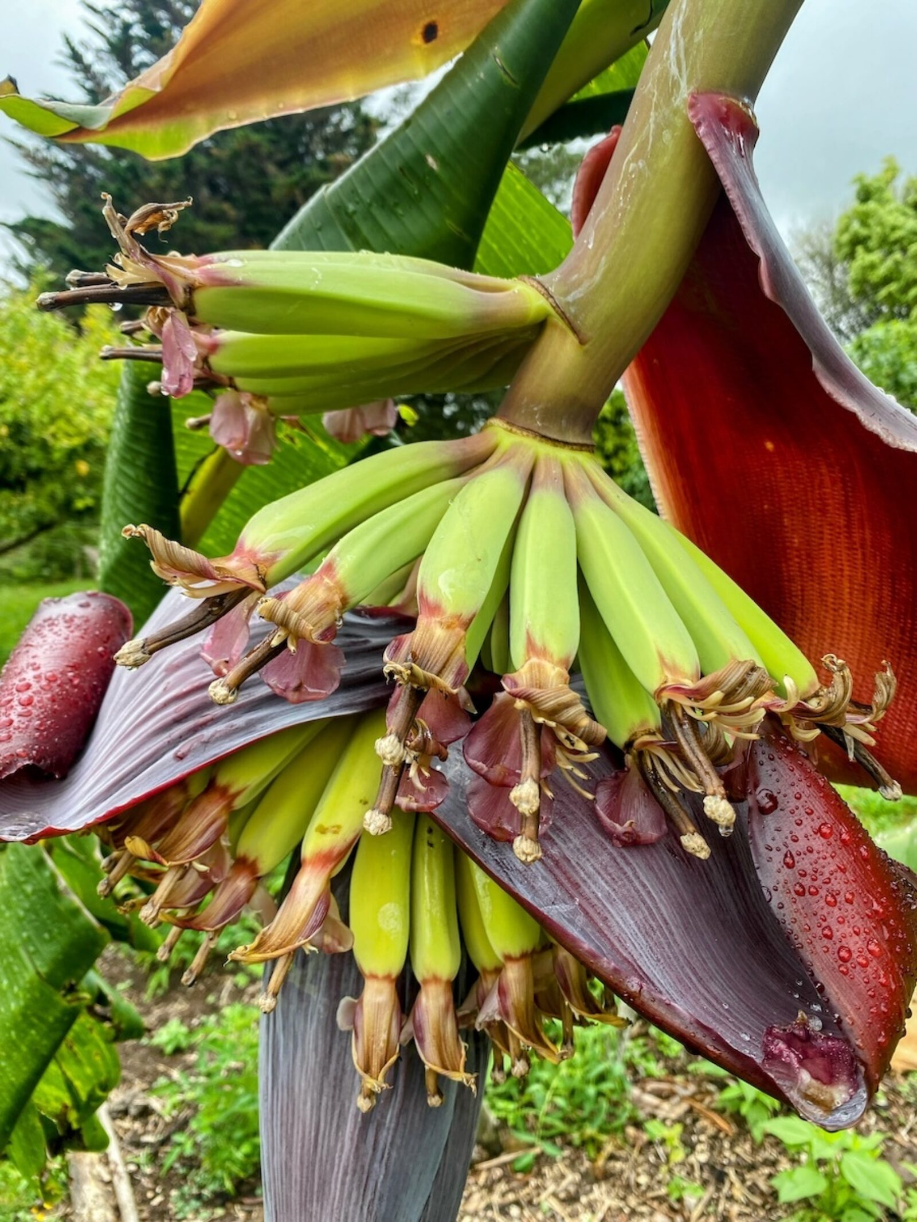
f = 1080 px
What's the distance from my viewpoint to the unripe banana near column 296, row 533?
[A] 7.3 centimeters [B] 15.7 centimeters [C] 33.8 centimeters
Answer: [C] 33.8 centimeters
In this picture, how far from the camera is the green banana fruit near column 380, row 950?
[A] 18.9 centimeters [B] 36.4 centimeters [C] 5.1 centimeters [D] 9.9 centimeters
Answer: [B] 36.4 centimeters
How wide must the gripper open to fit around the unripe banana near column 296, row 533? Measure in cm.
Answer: 2.1 centimeters.
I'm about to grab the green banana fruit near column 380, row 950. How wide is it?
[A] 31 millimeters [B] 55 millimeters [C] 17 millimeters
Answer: [C] 17 millimeters
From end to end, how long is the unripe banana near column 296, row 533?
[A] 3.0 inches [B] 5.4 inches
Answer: [B] 5.4 inches
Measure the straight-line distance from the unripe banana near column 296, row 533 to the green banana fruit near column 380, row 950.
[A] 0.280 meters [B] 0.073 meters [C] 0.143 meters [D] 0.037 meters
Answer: [C] 0.143 meters
